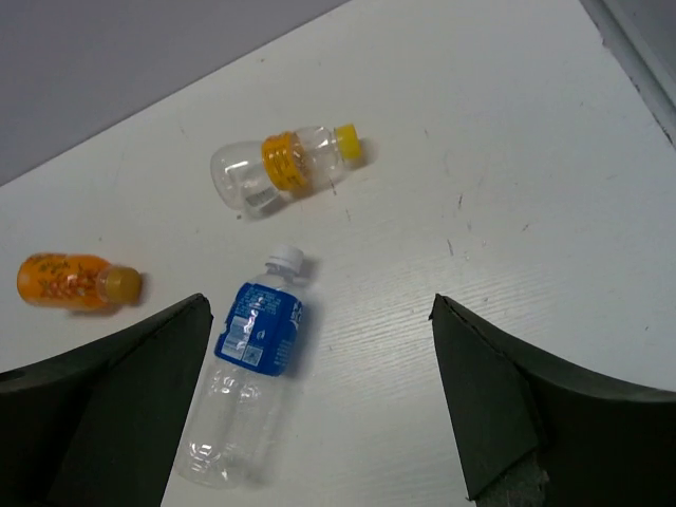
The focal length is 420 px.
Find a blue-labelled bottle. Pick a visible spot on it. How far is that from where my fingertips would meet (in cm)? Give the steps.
Where the fingertips would meet: pixel (320, 305), depth ≈ 14.9 cm
Blue-labelled bottle: pixel (236, 404), depth ≈ 39.6 cm
Forward = object depth - fingertip depth = 39.6 - 14.9 = 24.7 cm
Right of the fingertips ≈ -9.2 cm
Down from the fingertips ≈ 12.2 cm
Total distance = √(forward² + right² + down²) = √(24.7² + (-9.2)² + 12.2²) = 29.0 cm
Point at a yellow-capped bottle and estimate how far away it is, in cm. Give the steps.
Position in the image: (257, 174)
Edges: (216, 186), (361, 154)
Apparent size = √((361 - 216)² + (186 - 154)²) = 148 px
True size ≈ 15.4 cm
Distance = focal length · true size / apparent size = 420 · 15.4 / 148 = 43.7 cm
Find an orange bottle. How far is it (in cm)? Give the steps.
Position in the image: (74, 282)
Edges: (78, 310), (80, 255)
Apparent size = √((80 - 78)² + (310 - 255)²) = 55 px
True size ≈ 6.0 cm
Distance = focal length · true size / apparent size = 420 · 6.0 / 55 = 45.8 cm
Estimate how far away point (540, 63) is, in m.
0.38
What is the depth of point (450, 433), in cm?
32.4
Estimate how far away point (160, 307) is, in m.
0.46
